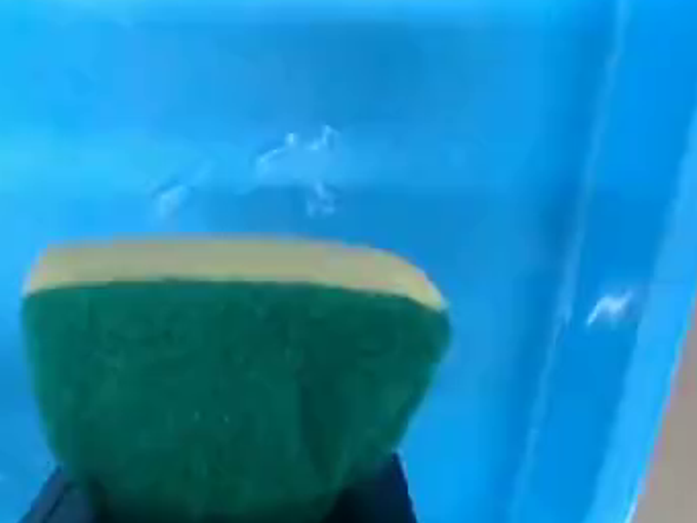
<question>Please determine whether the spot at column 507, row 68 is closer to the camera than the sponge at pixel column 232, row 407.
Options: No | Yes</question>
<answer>No</answer>
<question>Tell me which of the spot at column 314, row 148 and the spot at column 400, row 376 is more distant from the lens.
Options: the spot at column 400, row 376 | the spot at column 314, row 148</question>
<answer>the spot at column 314, row 148</answer>
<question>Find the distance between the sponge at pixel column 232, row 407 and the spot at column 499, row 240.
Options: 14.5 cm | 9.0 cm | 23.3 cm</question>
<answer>14.5 cm</answer>
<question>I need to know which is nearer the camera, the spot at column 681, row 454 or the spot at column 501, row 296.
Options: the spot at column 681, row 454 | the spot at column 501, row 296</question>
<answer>the spot at column 501, row 296</answer>
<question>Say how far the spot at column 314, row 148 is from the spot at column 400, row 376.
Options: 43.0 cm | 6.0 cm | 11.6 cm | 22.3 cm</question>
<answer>11.6 cm</answer>
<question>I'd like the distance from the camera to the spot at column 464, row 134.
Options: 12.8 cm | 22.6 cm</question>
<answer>22.6 cm</answer>
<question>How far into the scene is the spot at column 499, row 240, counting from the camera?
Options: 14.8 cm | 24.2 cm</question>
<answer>24.2 cm</answer>
